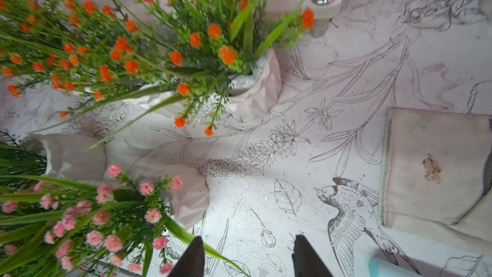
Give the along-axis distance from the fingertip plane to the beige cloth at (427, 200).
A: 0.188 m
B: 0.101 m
B: 0.101 m
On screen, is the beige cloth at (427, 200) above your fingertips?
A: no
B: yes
B: yes
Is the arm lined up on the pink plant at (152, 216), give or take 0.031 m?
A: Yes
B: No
B: No
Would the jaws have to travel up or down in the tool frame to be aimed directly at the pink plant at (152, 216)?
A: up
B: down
B: down
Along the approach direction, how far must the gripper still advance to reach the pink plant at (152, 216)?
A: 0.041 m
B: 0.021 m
A: 0.041 m
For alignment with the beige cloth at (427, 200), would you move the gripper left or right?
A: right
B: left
A: right
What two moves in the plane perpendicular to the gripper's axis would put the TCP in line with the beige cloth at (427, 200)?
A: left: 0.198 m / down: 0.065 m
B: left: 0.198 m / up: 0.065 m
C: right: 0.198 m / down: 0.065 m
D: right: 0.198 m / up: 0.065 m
C: right: 0.198 m / down: 0.065 m
